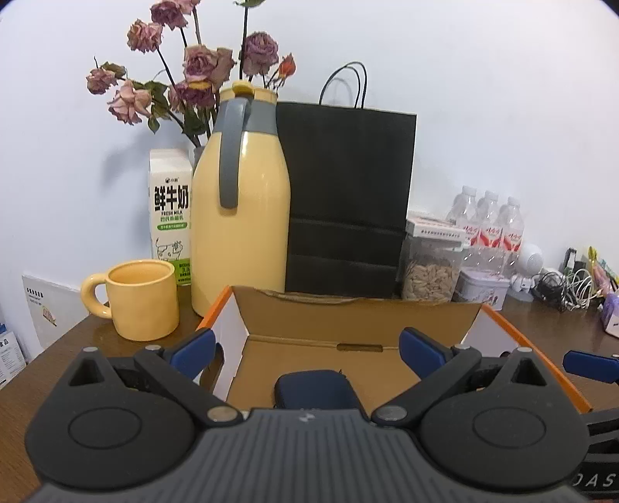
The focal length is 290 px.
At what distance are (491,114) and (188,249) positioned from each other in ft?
2.272

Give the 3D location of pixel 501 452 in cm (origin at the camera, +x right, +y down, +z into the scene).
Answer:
(3.9, 3.9, 3.9)

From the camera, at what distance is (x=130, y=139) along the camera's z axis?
55.8 centimetres

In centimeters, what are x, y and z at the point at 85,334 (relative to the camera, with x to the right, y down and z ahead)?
(-29.2, 10.0, 28.8)

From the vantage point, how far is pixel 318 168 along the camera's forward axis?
1.519 ft

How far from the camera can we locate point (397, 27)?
45.5 centimetres

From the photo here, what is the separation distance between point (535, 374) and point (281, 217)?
1.110 ft

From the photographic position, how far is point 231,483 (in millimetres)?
38

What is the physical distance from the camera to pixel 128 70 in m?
0.502

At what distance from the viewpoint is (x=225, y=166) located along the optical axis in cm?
28.5

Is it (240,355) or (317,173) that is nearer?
(240,355)

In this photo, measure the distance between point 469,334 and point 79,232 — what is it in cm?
93.5

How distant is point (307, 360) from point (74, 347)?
29.5cm

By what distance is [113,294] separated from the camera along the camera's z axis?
0.939 ft

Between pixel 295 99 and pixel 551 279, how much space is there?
2.390 feet

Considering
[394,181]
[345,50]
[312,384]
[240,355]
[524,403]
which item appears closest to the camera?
[524,403]

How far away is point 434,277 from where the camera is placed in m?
0.475

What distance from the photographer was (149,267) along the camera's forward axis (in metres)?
0.355

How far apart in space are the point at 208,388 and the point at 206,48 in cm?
41.7

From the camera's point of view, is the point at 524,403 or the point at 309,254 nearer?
the point at 524,403

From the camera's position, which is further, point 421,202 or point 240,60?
point 421,202

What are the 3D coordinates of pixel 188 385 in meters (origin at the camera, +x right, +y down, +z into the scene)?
(-0.033, 0.035, 0.070)

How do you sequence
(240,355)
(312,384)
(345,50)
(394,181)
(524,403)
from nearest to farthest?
(524,403)
(312,384)
(240,355)
(394,181)
(345,50)
